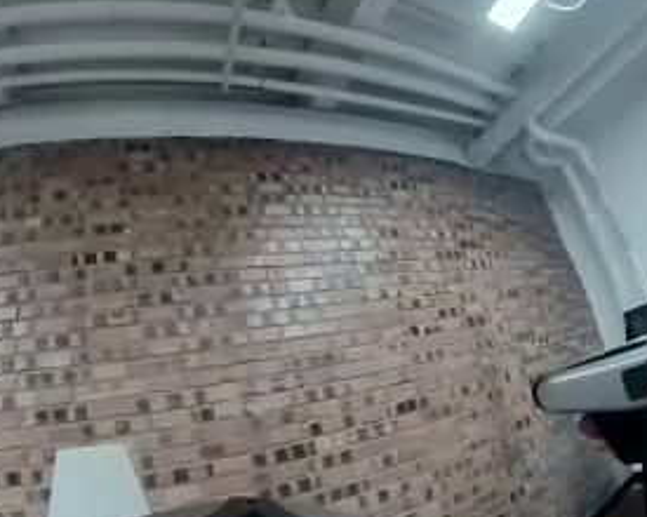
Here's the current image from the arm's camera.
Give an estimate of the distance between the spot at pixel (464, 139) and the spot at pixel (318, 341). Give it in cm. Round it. 203
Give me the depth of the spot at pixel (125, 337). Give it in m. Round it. 1.02
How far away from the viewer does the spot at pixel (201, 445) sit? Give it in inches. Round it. 38
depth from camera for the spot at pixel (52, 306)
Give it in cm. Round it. 96
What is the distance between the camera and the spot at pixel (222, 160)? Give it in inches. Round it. 61
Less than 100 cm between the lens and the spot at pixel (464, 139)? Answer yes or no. No.
